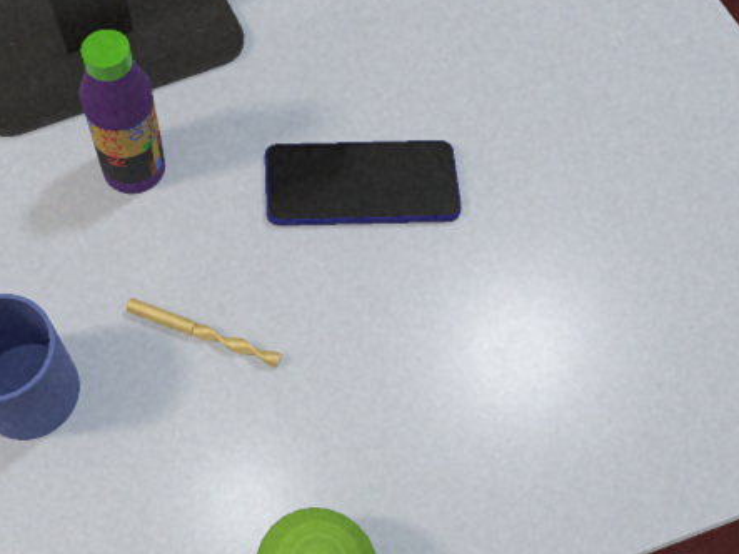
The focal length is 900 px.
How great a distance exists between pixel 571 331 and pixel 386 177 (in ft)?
0.553

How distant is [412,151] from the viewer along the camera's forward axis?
2.228ft

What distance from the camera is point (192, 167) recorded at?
2.178ft

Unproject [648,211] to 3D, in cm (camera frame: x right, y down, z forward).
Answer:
(20.0, -4.8, 68.5)

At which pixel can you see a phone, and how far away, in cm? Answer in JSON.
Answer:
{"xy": [361, 182], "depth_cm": 66.3}

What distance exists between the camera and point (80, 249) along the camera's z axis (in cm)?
62.5

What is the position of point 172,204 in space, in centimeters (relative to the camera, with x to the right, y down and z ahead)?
(-14.5, -5.4, 64.8)

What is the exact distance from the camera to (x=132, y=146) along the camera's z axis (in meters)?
0.596

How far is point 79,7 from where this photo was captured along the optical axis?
65.3cm

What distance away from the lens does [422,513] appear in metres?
0.570

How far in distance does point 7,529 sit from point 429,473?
0.268 meters

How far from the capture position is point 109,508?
54.9cm

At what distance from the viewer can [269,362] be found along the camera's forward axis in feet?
1.954

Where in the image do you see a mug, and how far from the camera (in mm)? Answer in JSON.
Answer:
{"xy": [0, 364], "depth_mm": 577}
